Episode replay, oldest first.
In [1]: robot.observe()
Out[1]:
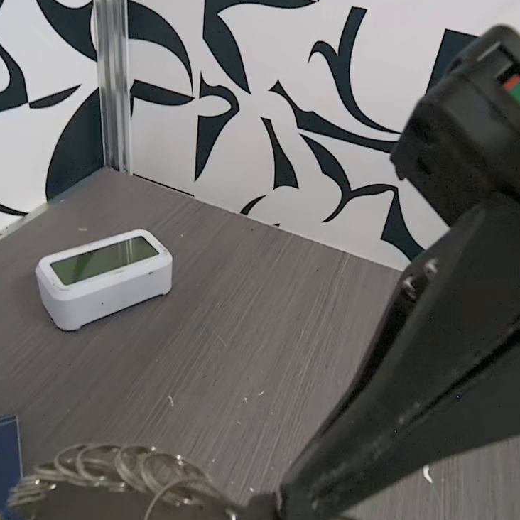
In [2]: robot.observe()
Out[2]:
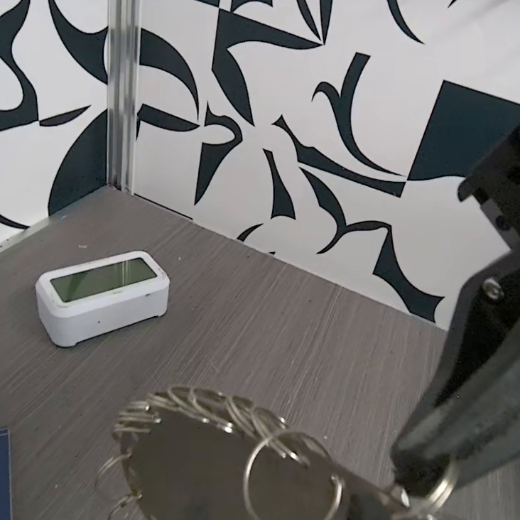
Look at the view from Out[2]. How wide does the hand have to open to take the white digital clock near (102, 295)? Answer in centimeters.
8.0 cm
